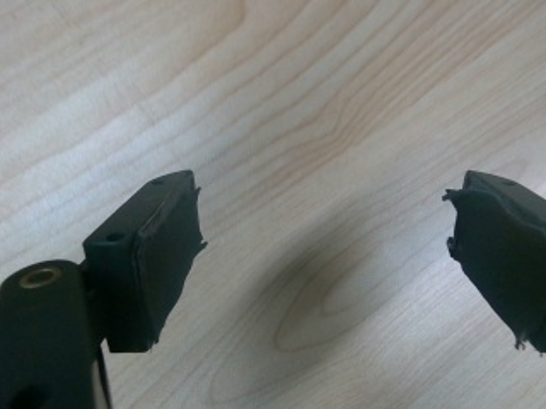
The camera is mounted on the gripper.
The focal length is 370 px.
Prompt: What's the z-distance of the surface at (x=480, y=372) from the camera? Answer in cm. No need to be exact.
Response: 13 cm

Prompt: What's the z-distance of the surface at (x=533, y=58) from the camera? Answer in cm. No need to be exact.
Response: 15 cm

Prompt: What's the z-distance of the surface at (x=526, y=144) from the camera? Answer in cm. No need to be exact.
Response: 15 cm

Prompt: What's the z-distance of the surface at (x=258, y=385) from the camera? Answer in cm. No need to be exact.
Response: 14 cm

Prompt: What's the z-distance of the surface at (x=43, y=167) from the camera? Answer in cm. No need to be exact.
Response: 15 cm

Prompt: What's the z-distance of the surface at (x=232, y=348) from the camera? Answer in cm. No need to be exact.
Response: 14 cm

